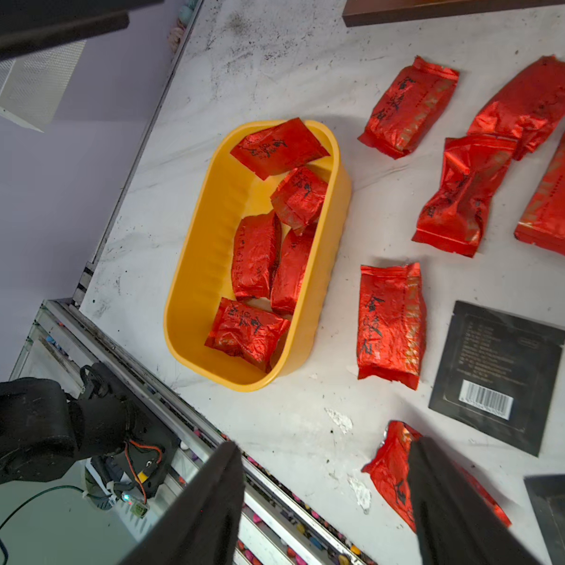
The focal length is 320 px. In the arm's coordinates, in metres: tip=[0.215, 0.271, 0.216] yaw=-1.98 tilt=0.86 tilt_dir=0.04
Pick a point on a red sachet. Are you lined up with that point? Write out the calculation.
Red sachet: pixel (390, 469)
Where the gripper would land if lowered vertically: (429, 407)
Gap right in the image ≈ -0.031 m
Gap up in the image ≈ -0.043 m
Image right, in the arm's axes = (cos(yaw), sin(yaw)) = (cos(-1.98), sin(-1.98)) = (-0.398, -0.917)
Image up, in the arm's axes = (-sin(yaw), cos(yaw)) = (0.917, -0.398)
Move = gap right × image right + gap up × image up = -0.031 × (-0.398, -0.917) + (-0.043) × (0.917, -0.398) = (-0.027, 0.046) m
Goal = tip + move = (0.215, 0.271) + (-0.027, 0.046) = (0.188, 0.317) m
Length of the move = √((-0.027)² + 0.046²) = 0.053 m
Lined up (within 0.02 m)? 0.053 ≥ 0.02, so no
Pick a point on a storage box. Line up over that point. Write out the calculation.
Storage box: pixel (208, 235)
Where the gripper would land if lowered vertically: (429, 407)
Gap right in the image ≈ -0.222 m
Gap up in the image ≈ 0.166 m
Image right, in the arm's axes = (cos(yaw), sin(yaw)) = (cos(-1.98), sin(-1.98)) = (-0.398, -0.917)
Image up, in the arm's axes = (-sin(yaw), cos(yaw)) = (0.917, -0.398)
Move = gap right × image right + gap up × image up = -0.222 × (-0.398, -0.917) + 0.166 × (0.917, -0.398) = (0.241, 0.138) m
Goal = tip + move = (0.215, 0.271) + (0.241, 0.138) = (0.456, 0.409) m
Length of the move = √(0.241² + 0.138²) = 0.278 m
Already lined up (within 0.02 m)? 0.278 ≥ 0.02, so no
